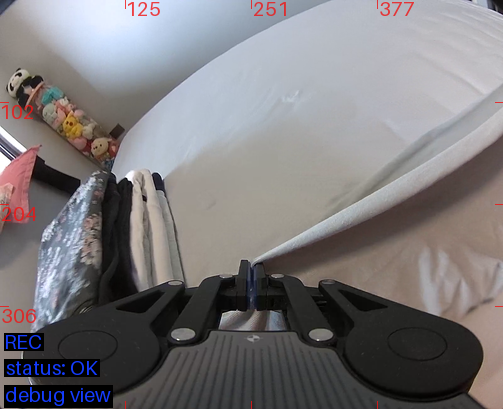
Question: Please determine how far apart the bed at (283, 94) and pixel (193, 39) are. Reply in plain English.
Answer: The bed at (283, 94) and pixel (193, 39) are 139.5 centimeters apart.

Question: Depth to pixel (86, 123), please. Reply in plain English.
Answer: The estimated depth of pixel (86, 123) from the camera is 137.6 centimeters.

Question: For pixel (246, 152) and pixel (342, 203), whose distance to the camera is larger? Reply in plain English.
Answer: In terms of distance to the camera, between pixel (246, 152) and pixel (342, 203) the larger belongs to pixel (246, 152).

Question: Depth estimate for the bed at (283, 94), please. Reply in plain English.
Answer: The image puts the bed at (283, 94) at a depth of 43.3 centimeters.

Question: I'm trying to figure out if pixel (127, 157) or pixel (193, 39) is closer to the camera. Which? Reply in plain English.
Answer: Comparing pixel (127, 157) and pixel (193, 39), the smaller distance from the camera belongs to pixel (127, 157).

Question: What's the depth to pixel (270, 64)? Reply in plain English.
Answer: The distance between the lens and pixel (270, 64) is 53.7 centimeters.

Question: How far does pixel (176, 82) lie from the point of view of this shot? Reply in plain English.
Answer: Pixel (176, 82) sits 151.6 centimeters from the camera.

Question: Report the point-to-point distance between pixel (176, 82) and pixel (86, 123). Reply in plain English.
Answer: The straight-line distance between pixel (176, 82) and pixel (86, 123) is 76.9 centimeters.

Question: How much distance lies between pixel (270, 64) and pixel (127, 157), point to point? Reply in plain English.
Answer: The vector from pixel (270, 64) to pixel (127, 157) has a length of 56.6 centimeters.

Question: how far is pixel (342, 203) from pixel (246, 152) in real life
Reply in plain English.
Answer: Measured point to point, pixel (246, 152) and pixel (342, 203) are 19.8 centimeters apart.

